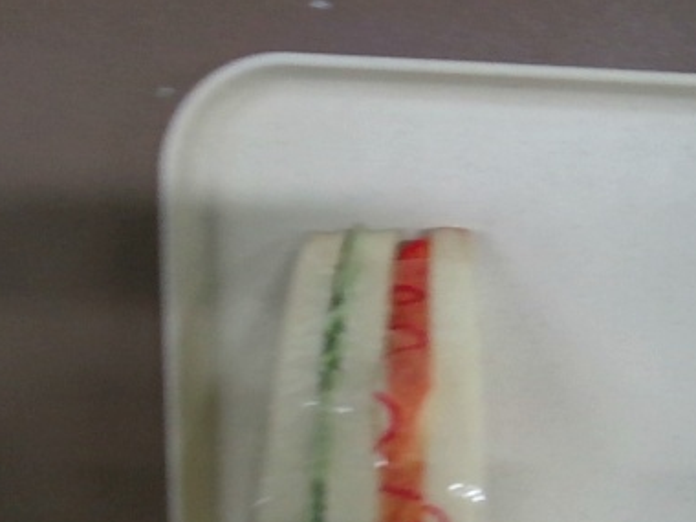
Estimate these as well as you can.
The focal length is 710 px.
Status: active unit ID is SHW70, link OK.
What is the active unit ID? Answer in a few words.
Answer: SHW70
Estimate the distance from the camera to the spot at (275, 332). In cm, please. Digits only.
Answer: 22.0
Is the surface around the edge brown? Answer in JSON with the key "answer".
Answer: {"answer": "yes"}
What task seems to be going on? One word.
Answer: Grasping
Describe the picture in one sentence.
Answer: A wrapped sandwich with green and red fillings lies on a cream tray with rounded corners, set on a brown surface.
